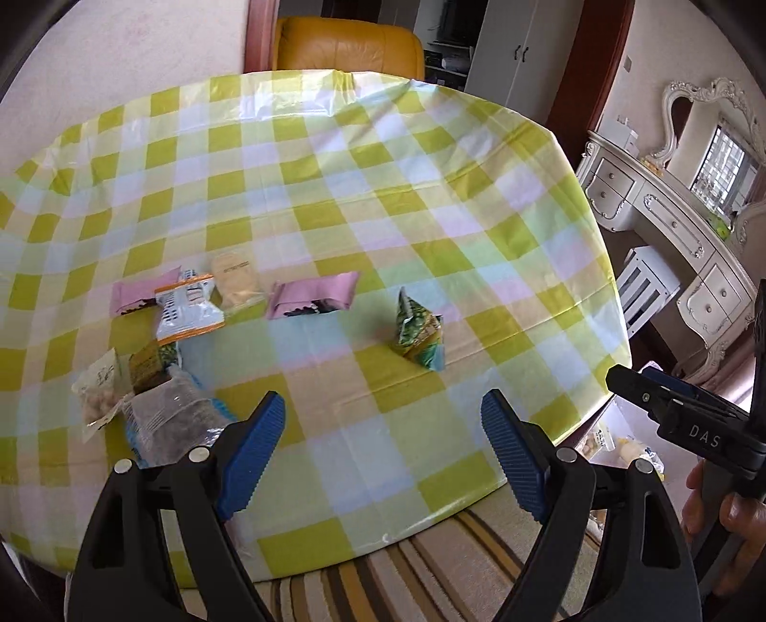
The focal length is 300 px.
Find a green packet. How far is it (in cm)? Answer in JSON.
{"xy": [419, 329], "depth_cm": 21.4}
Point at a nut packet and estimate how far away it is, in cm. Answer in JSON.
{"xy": [232, 271], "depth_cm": 24.2}
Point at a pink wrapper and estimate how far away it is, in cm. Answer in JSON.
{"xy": [323, 294], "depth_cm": 22.2}
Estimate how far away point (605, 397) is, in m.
0.25
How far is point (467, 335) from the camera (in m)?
0.26
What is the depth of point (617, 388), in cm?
14.4
